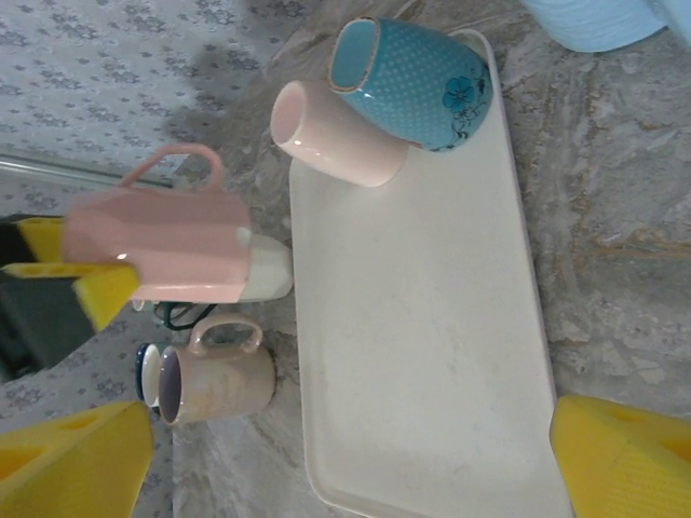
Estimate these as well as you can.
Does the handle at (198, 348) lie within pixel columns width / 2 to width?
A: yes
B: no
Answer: B
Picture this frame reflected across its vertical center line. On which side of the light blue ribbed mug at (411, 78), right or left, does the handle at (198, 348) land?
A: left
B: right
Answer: B
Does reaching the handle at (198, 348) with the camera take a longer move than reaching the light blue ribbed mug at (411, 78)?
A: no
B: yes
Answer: B
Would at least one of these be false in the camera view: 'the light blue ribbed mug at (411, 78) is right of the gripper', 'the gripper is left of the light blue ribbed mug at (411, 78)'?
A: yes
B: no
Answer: B
